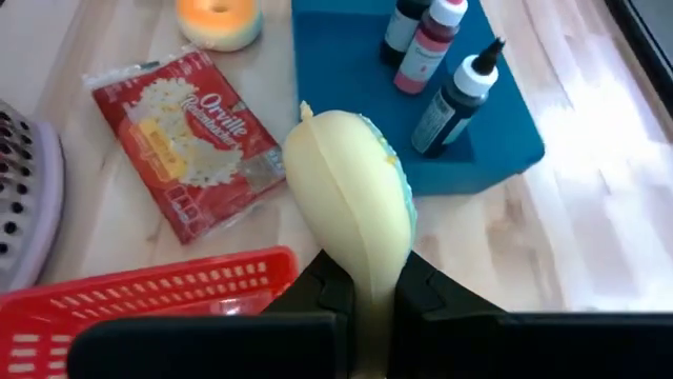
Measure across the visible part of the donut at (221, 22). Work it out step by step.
Real size ≈ 7.6 cm
Edge pixels: (180, 25), (261, 25)
Size in the image = 261 - 180 = 81 px
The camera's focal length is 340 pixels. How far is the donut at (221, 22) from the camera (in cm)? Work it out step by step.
Distance = focal length × real size / size in the image = 340 × 7.6 / 81 = 31.9 cm
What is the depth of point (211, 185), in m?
0.257
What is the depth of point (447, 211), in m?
0.296
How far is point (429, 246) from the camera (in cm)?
27.8
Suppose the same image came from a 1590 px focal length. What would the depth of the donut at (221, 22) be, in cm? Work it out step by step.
Distance = focal length × real size / size in the image = 1590 × 7.6 / 81 = 149.2 cm
